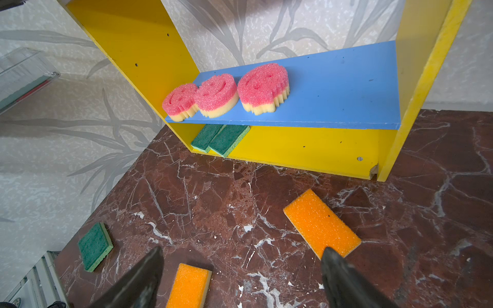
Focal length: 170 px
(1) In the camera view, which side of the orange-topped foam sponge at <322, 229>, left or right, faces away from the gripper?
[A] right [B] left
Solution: A
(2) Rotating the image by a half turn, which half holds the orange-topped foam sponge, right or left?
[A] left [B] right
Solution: A
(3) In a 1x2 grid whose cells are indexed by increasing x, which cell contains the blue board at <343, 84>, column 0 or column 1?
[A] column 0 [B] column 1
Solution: B
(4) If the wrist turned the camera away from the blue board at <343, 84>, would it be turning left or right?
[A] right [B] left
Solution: B
